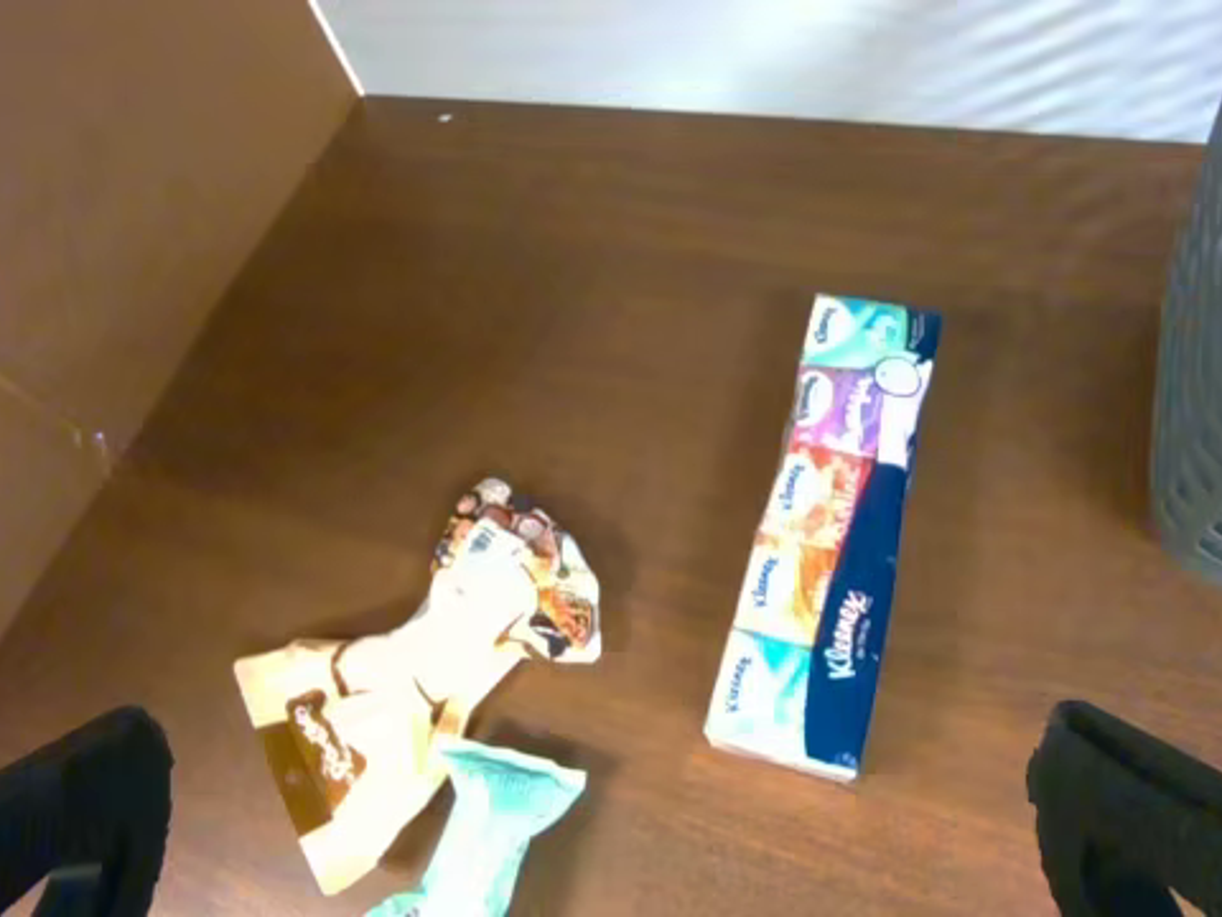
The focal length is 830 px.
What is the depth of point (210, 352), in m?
0.673
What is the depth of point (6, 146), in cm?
52.0
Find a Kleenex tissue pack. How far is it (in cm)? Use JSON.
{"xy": [838, 533], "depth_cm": 42.7}
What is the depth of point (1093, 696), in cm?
41.6
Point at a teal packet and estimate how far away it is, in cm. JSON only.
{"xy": [495, 829], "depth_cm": 42.2}
